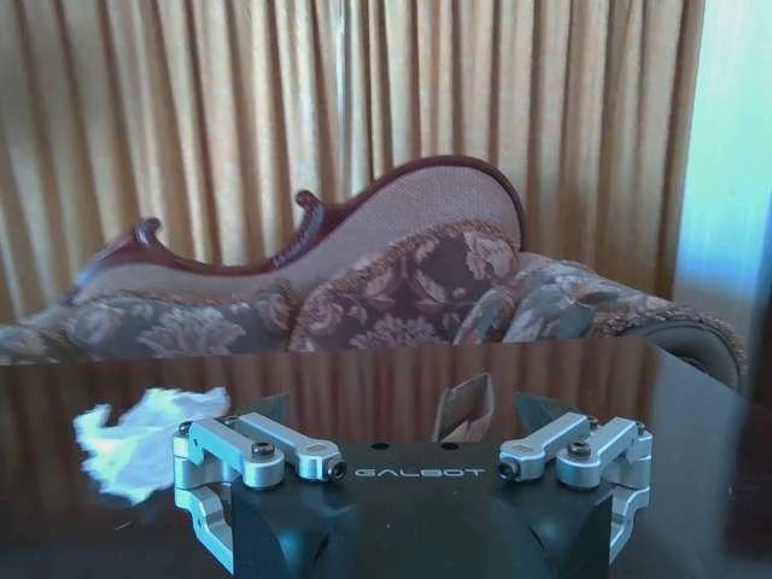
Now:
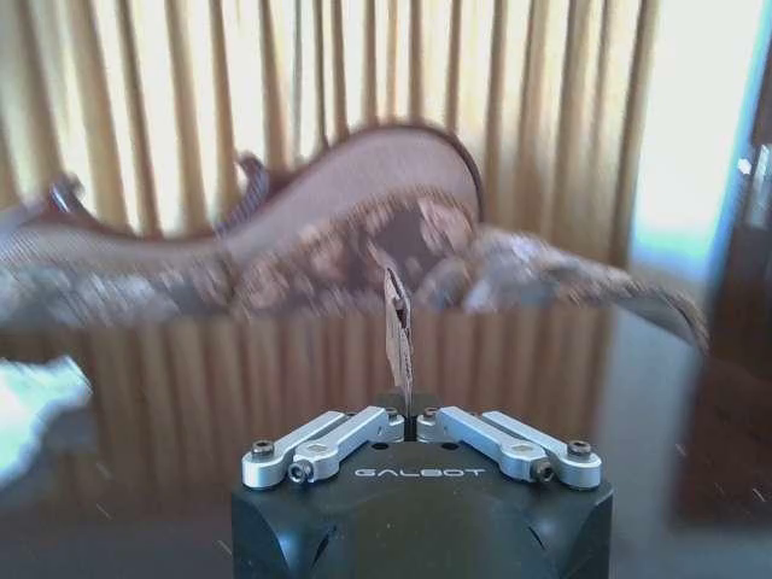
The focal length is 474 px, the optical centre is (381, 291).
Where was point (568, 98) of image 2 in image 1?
[609, 124]
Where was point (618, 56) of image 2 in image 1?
[658, 81]
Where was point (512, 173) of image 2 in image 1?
[554, 200]
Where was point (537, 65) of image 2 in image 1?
[576, 95]
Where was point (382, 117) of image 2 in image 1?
[426, 151]
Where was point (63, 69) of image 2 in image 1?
[143, 122]
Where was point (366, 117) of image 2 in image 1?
[410, 153]
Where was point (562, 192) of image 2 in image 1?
[606, 215]
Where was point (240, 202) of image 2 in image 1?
[298, 235]
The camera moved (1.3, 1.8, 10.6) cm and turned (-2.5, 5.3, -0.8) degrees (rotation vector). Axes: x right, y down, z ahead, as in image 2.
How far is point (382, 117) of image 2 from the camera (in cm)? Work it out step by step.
Same point in image 1: (426, 151)
Lens distortion: small
Without the rotation = (426, 151) rotated by (2.5, -5.3, 0.8) degrees = (384, 129)
Shift in y = 129 − 117 = 12 px
Pixels from centre = 129 − 291 = -162 px
Depth = (focal length × move down − pixels from centre × move ahead) / shift = (474 × 1.8 − (-162) × 10.6) / 12 = (853.2 − (-1717.2)) / 12 = 2570.4 / 12 = 214.2 cm
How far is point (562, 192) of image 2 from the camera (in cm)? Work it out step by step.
Same point in image 1: (606, 215)
Lens distortion: small
Without the rotation = (606, 215) rotated by (2.5, -5.3, 0.8) degrees = (557, 200)
Shift in y = 200 − 192 = 8 px, too small to triangulate
Depth by eye ≈ 231.1 cm
